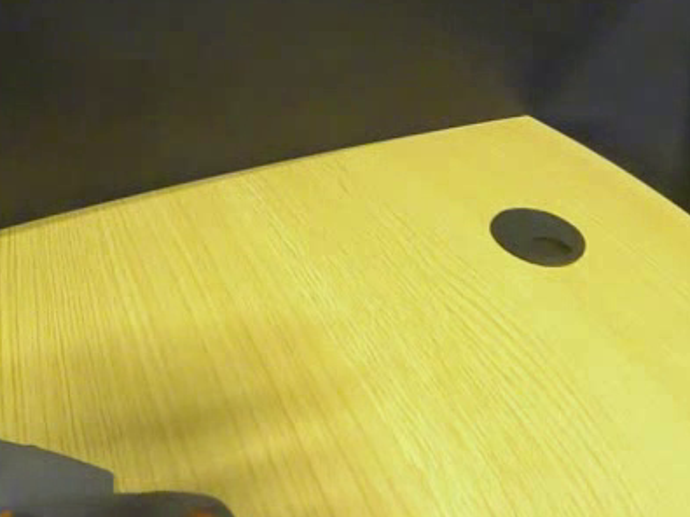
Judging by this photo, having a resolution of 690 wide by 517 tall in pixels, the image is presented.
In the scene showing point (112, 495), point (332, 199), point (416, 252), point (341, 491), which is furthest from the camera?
point (332, 199)

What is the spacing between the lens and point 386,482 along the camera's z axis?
0.177 m

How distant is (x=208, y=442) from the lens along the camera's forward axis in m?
0.182

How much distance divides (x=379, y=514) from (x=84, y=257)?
0.198m

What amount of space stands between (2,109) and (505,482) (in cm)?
27.7

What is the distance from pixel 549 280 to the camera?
275 millimetres

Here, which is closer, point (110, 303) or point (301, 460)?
point (301, 460)

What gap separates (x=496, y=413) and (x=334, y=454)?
6.8 centimetres

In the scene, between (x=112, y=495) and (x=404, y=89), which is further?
(x=404, y=89)

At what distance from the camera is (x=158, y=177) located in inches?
12.06

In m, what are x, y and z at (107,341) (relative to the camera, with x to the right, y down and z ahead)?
(-0.098, 0.040, 0.216)

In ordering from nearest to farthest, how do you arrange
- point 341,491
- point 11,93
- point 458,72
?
point 341,491
point 11,93
point 458,72

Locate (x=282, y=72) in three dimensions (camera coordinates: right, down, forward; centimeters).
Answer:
(-2.7, -11.3, 29.2)

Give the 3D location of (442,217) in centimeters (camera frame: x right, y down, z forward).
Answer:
(5.6, -2.5, 31.1)

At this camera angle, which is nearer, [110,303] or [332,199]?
[110,303]

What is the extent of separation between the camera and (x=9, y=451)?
0.520 feet

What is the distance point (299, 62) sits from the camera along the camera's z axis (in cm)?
29.3

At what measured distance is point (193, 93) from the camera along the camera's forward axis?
0.272 meters

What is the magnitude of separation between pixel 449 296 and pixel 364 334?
0.051 meters

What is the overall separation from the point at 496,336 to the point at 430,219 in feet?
0.309

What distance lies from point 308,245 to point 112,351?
11.5 centimetres

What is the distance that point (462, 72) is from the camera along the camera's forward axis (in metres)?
0.366

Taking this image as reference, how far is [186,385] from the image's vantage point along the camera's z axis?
7.96 inches
